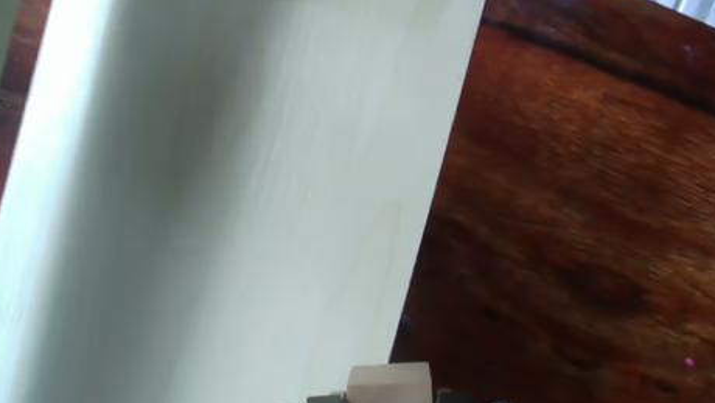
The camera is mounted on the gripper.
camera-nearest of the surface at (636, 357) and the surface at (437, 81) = the surface at (437, 81)
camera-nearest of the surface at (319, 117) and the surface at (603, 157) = the surface at (319, 117)
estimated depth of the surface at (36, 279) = 28.5cm
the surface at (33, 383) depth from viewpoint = 29.7cm
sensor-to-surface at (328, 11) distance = 28.4cm
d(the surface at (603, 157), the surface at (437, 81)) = 29.7cm
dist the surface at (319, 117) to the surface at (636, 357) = 37.6cm
